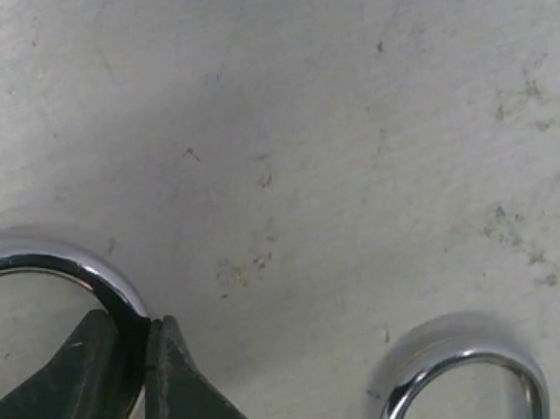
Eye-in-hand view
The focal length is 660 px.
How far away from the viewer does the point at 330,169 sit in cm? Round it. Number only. 15
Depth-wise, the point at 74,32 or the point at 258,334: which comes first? point at 74,32
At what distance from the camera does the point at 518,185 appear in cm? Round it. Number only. 17
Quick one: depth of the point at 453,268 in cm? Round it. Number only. 17
